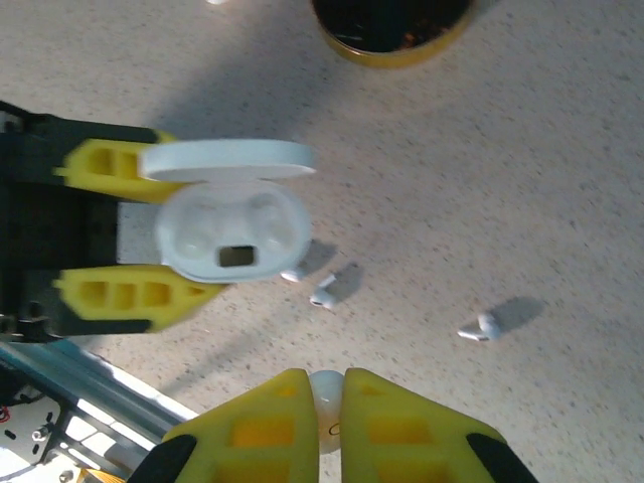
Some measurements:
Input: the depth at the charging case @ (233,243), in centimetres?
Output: It's about 15.4 cm away.
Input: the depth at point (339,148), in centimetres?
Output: It's about 36.9 cm away.
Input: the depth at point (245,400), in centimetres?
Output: It's about 7.5 cm away.
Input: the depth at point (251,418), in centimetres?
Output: It's about 7.0 cm away.
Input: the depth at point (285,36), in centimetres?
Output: It's about 39.3 cm away.
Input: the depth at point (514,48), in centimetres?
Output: It's about 34.4 cm away.
